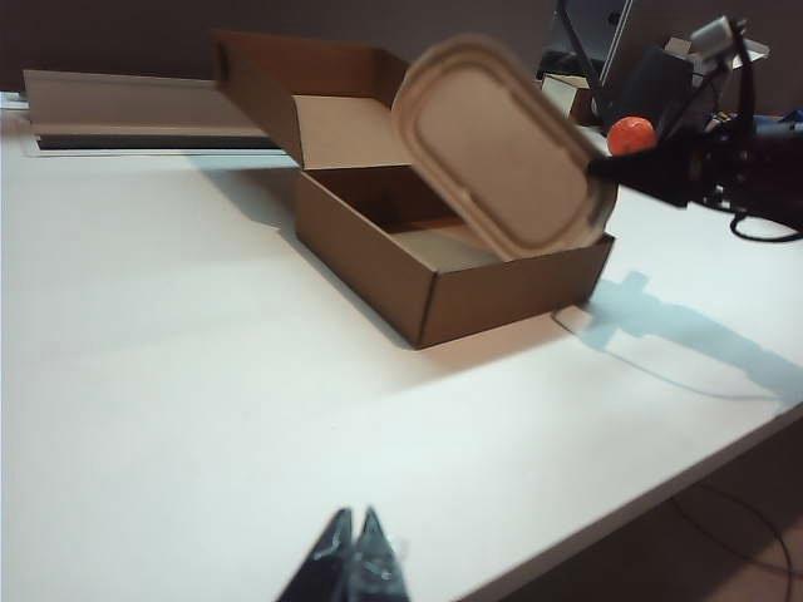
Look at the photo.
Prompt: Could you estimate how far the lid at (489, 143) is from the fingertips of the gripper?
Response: 42.1 centimetres

